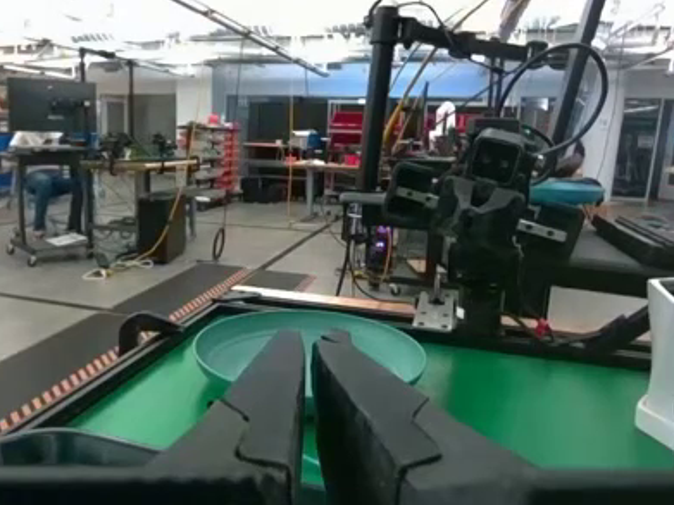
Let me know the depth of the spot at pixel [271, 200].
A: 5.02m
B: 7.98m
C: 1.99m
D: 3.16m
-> A
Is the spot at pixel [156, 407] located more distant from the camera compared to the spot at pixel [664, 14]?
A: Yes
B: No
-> B
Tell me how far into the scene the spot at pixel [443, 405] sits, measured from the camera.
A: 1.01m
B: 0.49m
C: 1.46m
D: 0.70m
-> B
